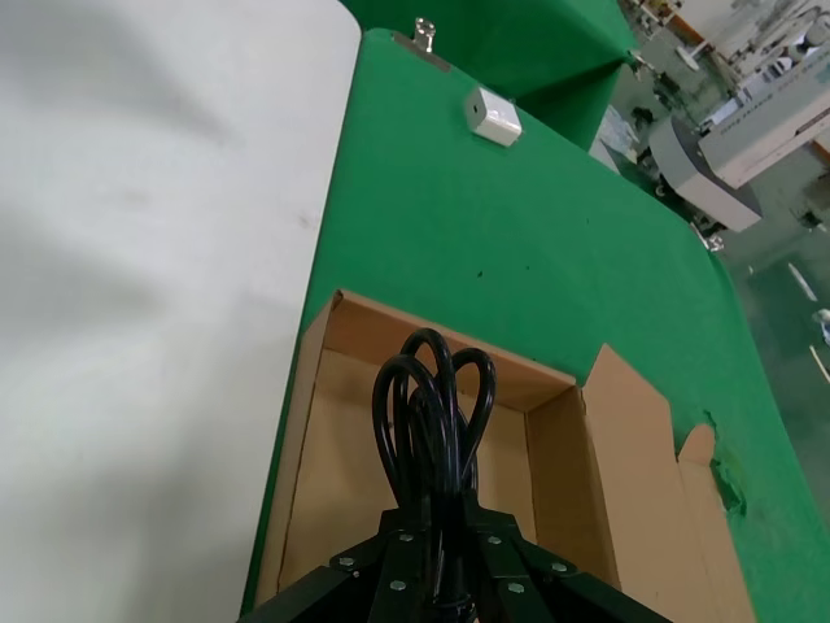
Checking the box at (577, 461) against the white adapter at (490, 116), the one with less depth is the box.
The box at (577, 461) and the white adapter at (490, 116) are 361 mm apart.
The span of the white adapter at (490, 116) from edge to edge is 66 mm.
